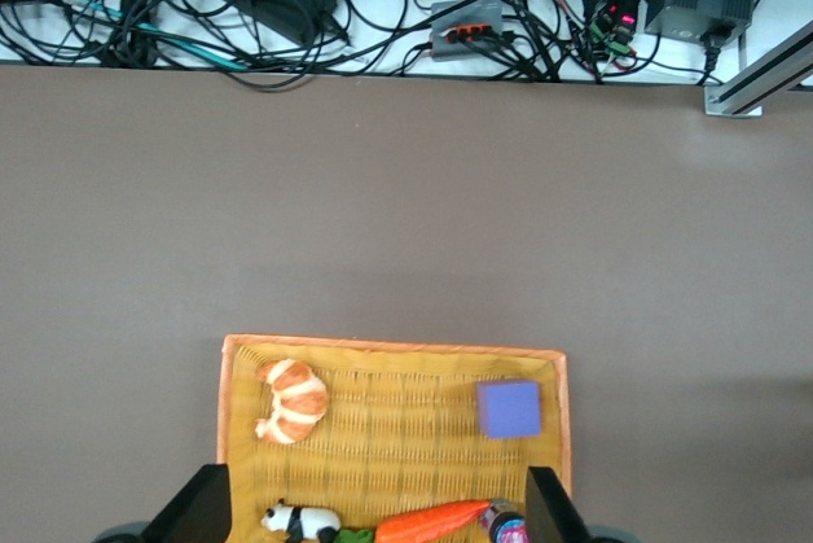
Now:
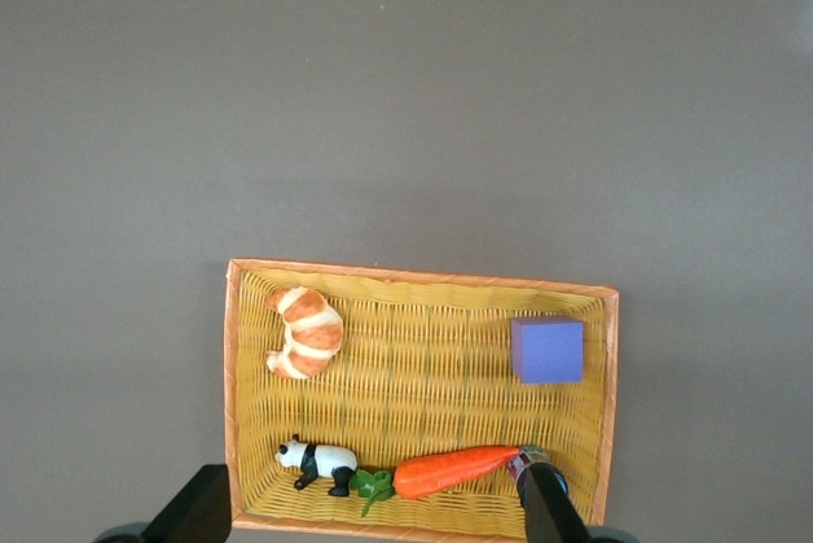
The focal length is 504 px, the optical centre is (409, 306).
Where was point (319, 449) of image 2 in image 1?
[304, 511]
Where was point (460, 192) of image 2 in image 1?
[427, 274]
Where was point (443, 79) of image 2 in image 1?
[409, 182]
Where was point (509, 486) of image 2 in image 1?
[482, 539]
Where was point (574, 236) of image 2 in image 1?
[525, 309]
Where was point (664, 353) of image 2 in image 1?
[610, 408]
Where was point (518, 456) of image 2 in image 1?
[489, 509]
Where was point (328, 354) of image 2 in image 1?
[313, 419]
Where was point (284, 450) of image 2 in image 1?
[271, 513]
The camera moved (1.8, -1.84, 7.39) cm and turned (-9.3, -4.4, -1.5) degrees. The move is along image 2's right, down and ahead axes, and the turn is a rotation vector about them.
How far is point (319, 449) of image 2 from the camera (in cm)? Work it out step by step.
Same point in image 1: (304, 511)
Lens distortion: small
Without the rotation = (304, 511) rotated by (9.3, 4.4, 1.5) degrees = (344, 417)
Parallax in y = 417 - 449 = -32 px
Pixels from centre = 417 - 306 = 111 px
Depth = (focal length * move down - pixels from centre * move ahead) / parallax = (504 * (-1.84) - 111 * 7.39) / (-32) = (-927.36 - 820.29) / (-32) = -1747.65 / (-32) = 54.6 cm
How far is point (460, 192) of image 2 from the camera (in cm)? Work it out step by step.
Same point in image 1: (427, 274)
Lens distortion: small
Without the rotation = (427, 274) rotated by (9.3, 4.4, 1.5) degrees = (469, 191)
Parallax in x = 469 - 460 = 9 px, too small to triangulate
Estimated depth ~ 55.5 cm
